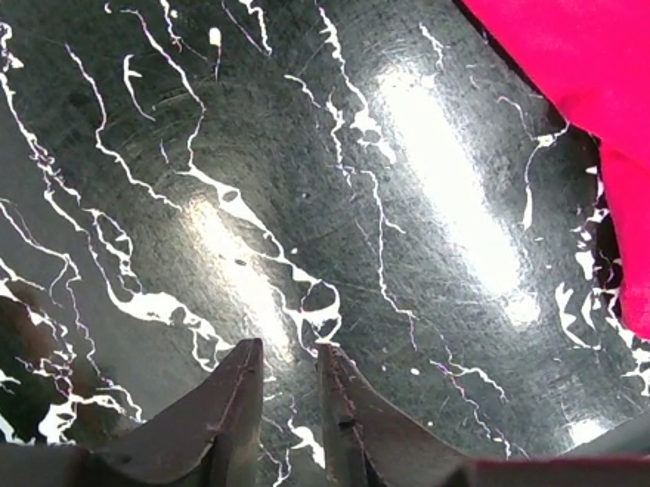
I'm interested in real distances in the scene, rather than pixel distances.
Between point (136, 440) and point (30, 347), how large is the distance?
0.720 feet

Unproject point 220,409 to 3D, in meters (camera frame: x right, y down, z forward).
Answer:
(-0.017, 0.028, 0.094)

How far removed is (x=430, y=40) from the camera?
24.5 centimetres

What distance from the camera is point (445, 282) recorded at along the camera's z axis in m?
0.269

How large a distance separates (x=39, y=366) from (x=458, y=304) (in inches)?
8.00

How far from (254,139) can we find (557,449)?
216 millimetres

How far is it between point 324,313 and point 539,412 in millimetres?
121

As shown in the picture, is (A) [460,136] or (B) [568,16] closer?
(B) [568,16]

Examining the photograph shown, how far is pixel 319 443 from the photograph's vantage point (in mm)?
285

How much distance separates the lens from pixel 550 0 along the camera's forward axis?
0.231 metres

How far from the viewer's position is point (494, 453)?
291 mm

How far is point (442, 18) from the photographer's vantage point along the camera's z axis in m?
0.244

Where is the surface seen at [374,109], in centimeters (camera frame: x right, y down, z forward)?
(2.1, -5.6, 25.0)

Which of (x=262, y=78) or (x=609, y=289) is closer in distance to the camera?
(x=262, y=78)

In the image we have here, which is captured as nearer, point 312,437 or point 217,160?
point 217,160

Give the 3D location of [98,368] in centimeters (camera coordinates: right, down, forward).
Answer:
(-11.0, 6.0, 27.0)

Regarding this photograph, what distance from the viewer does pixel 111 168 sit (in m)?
0.250

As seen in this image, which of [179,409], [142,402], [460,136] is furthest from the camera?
[142,402]

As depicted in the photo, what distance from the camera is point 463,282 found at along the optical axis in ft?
0.884

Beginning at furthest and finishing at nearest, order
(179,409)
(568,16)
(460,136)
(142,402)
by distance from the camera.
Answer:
(142,402), (460,136), (568,16), (179,409)

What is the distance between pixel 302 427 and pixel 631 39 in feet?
0.723

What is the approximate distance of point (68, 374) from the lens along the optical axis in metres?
0.270

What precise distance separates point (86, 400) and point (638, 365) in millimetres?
272
